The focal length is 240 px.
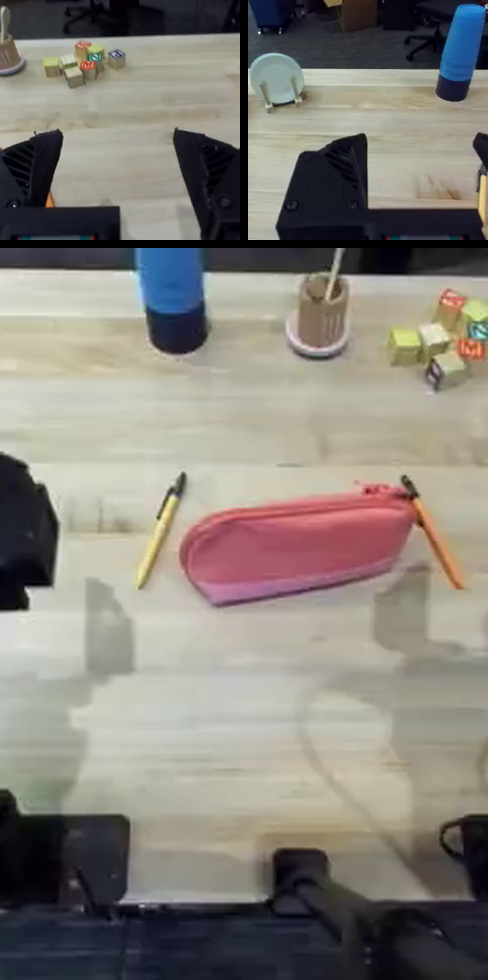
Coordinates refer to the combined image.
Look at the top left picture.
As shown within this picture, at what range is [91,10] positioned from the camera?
2469 mm

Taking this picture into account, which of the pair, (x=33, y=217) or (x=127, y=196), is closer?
(x=33, y=217)

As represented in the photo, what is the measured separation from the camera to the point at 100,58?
0.526 meters

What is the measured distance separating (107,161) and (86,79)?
0.684 feet

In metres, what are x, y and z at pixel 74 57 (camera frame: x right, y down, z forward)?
(-0.107, -0.148, 0.574)

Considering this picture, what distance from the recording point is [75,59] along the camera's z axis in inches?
20.31

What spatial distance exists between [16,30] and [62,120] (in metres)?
2.394

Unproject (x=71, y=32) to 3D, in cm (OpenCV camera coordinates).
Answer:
(-47.4, -85.4, 237.1)

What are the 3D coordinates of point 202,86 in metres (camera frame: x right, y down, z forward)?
(0.172, -0.069, 0.512)

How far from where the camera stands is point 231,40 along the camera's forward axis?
641 millimetres

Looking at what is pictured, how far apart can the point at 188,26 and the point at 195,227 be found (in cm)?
252.9

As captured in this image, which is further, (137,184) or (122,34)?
(122,34)

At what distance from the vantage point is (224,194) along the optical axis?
111 millimetres

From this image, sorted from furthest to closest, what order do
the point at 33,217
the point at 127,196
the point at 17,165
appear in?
the point at 127,196 → the point at 17,165 → the point at 33,217

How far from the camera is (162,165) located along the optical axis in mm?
383

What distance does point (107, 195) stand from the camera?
0.348 meters

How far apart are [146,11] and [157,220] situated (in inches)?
108.58

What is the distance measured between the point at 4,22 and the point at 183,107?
399 millimetres

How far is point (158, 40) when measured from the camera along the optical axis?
0.634 meters

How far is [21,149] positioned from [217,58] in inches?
21.71

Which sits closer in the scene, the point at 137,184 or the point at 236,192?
the point at 236,192

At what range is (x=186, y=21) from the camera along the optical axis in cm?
258.2

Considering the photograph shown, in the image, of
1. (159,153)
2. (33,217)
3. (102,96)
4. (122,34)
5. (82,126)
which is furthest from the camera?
(122,34)
